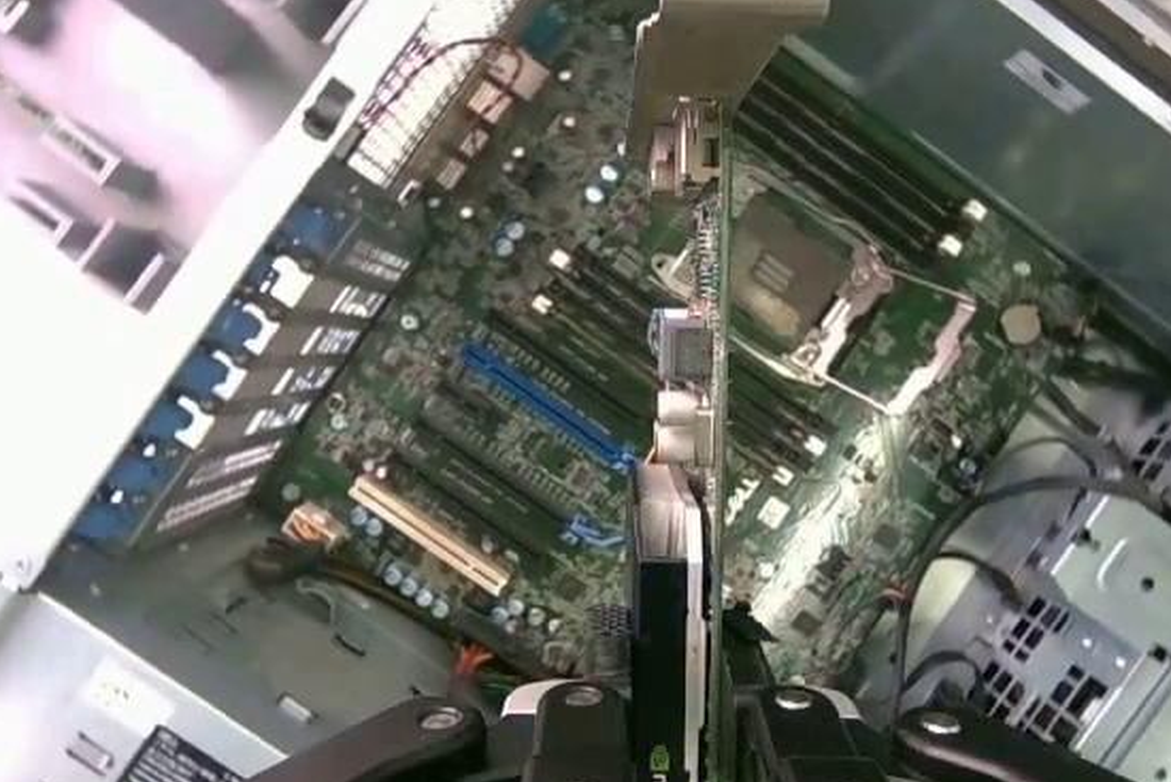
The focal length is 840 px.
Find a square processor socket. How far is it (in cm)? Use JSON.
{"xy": [788, 275], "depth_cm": 40.6}
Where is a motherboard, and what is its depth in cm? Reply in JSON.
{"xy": [901, 322], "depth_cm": 41.0}
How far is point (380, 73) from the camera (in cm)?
25.2
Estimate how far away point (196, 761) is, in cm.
26.0
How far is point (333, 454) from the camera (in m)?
0.394
